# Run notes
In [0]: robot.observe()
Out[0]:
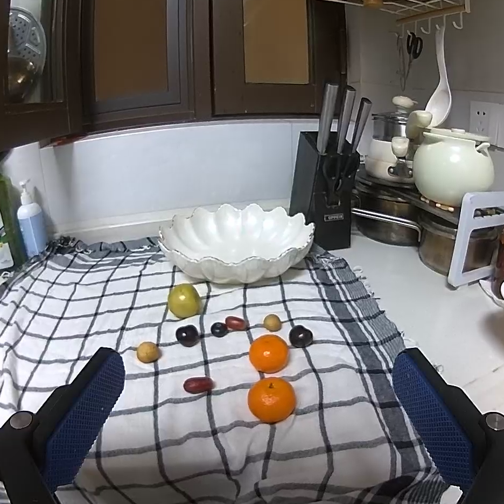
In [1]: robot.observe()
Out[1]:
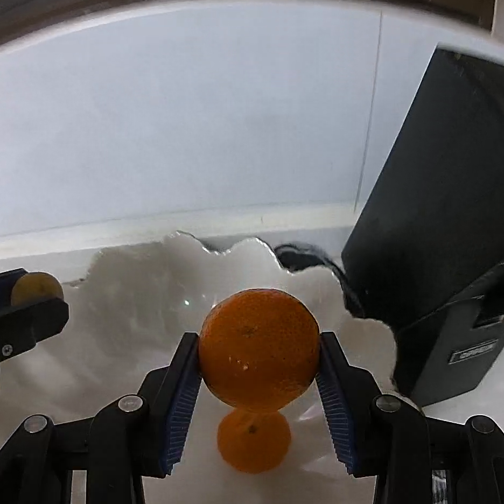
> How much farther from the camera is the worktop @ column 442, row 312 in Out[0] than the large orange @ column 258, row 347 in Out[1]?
0.350 meters
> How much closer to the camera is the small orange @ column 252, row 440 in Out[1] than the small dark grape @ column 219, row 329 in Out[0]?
0.249 meters
